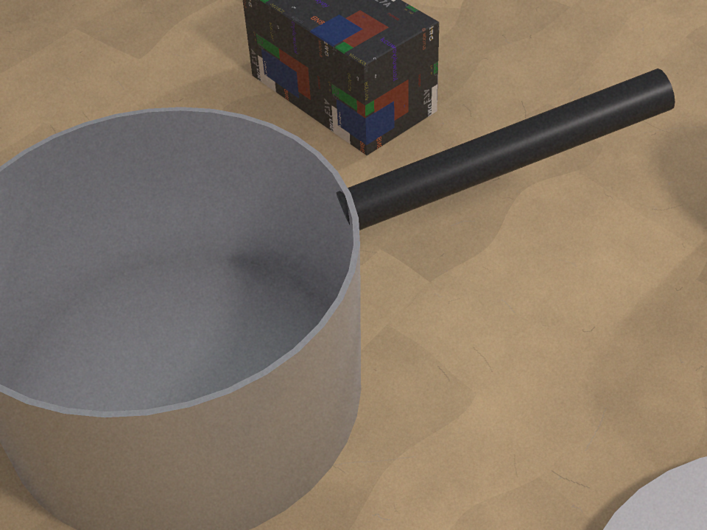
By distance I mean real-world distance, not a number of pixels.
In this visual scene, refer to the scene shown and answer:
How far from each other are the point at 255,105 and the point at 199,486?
1.122 ft

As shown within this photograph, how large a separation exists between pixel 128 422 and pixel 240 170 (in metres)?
0.19

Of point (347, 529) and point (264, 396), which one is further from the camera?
point (347, 529)

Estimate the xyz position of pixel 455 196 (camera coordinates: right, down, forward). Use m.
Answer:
(0.065, -0.044, 0.694)

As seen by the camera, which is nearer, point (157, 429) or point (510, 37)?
point (157, 429)

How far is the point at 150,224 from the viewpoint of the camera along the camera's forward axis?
63.6 cm

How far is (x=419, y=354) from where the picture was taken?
0.61 meters

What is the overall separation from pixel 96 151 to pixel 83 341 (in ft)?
0.36

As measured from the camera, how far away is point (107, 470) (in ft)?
1.58

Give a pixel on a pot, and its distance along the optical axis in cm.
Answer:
(208, 300), 63.6 cm

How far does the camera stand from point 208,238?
2.124 feet

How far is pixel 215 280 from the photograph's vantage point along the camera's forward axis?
0.65m

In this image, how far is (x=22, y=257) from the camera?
589 millimetres

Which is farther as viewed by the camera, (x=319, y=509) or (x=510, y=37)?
(x=510, y=37)

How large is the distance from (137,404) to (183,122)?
0.15 meters

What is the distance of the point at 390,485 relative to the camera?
55.3 cm

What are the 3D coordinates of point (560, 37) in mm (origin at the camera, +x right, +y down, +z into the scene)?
(153, -168, 806)

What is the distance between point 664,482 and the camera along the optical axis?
20.80 inches
